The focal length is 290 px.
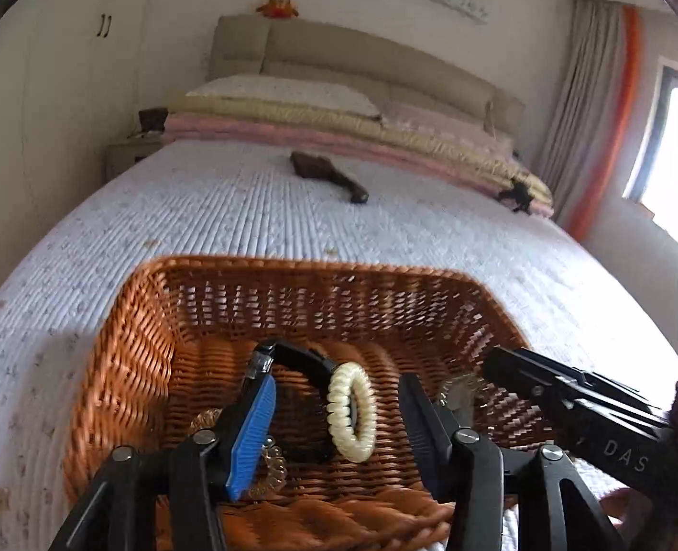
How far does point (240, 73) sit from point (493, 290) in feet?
4.870

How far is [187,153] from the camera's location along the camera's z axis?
0.659 m

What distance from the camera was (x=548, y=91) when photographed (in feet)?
4.757

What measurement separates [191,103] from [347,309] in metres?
0.967

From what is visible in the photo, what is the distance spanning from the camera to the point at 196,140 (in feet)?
2.629

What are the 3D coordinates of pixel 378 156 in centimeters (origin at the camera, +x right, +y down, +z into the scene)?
(13.7, -42.0, 97.8)

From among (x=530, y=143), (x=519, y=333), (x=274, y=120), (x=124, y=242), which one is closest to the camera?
(x=519, y=333)

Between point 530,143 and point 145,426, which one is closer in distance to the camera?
point 145,426

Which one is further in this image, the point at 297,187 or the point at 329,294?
the point at 297,187

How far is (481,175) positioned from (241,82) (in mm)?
1016

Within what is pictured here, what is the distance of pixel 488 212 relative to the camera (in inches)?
32.84

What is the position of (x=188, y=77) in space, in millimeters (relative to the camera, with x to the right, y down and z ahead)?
(-843, -1147, 1238)

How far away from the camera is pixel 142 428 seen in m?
0.119

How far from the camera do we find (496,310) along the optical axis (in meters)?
0.222

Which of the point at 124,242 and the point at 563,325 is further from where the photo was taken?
the point at 563,325

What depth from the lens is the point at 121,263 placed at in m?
0.259

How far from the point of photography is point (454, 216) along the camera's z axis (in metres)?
0.651

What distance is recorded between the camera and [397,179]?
2.709 ft

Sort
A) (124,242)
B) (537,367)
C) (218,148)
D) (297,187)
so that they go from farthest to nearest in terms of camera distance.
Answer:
(218,148), (297,187), (124,242), (537,367)

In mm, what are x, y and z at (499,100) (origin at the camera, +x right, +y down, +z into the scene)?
(1002, -1136, 1425)

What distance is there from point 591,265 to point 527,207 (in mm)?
370

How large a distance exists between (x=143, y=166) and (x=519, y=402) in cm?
77.1

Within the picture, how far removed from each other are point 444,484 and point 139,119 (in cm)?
198.4
